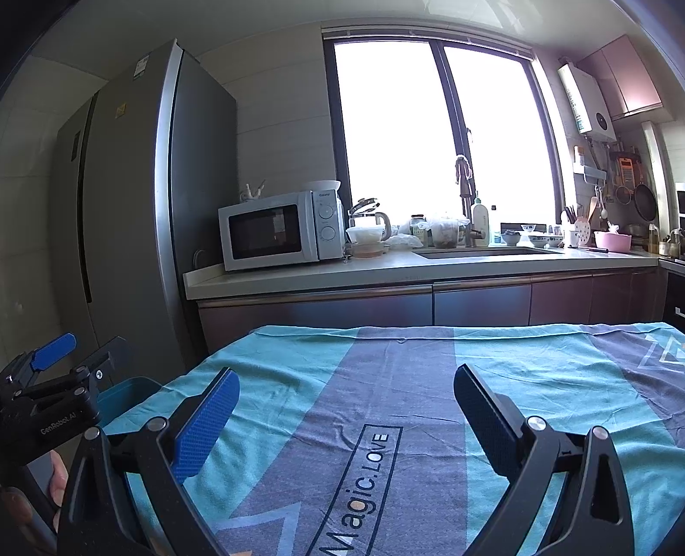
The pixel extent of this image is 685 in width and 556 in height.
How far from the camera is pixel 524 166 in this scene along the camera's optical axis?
49.63 inches

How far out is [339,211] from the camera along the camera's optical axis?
92.9cm

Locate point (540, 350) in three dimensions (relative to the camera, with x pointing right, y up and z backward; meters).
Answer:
(0.307, -0.106, -0.316)

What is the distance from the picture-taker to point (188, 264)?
0.806 meters

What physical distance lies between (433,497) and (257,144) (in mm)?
1477

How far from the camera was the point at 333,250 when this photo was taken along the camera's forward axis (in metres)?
0.923

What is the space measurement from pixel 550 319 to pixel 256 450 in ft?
3.024

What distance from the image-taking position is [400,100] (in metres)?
1.253

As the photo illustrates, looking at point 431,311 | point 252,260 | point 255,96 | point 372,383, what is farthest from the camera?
point 255,96

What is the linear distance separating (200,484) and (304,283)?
23.63 inches

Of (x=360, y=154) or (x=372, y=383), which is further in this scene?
(x=360, y=154)

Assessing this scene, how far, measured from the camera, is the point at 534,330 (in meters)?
0.365

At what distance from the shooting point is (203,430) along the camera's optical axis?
7.3 centimetres

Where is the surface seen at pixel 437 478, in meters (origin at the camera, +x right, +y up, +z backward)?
(0.076, -0.159, -0.157)

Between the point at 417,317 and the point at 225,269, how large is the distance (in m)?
0.719

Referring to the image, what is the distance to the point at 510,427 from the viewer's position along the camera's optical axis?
0.060 m

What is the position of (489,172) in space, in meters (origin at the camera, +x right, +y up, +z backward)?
(0.854, 0.633, -1.294)

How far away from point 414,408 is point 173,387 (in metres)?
0.337

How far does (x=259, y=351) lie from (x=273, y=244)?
560 millimetres

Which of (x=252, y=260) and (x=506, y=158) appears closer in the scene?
(x=252, y=260)

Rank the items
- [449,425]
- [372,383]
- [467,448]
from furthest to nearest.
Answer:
[372,383] > [449,425] > [467,448]

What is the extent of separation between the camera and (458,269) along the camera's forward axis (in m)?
0.694
